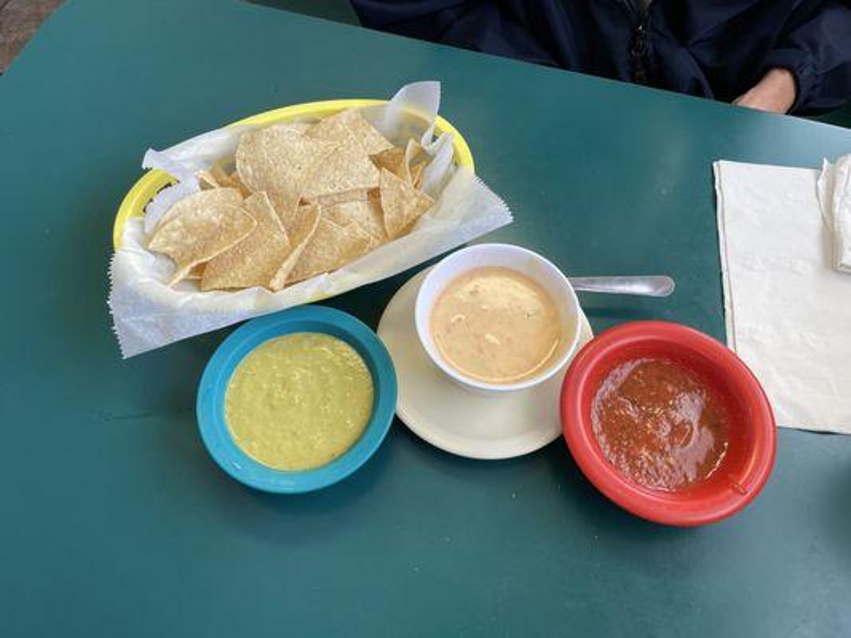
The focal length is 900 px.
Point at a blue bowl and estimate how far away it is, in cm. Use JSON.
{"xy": [251, 342], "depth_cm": 56.4}
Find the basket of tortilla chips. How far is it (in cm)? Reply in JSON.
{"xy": [289, 214], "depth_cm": 62.1}
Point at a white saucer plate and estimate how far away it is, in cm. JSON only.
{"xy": [463, 405], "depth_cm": 56.3}
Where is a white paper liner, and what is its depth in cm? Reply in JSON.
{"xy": [214, 311], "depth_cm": 56.0}
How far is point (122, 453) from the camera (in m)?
0.557
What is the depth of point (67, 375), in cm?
58.6
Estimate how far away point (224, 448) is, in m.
0.520
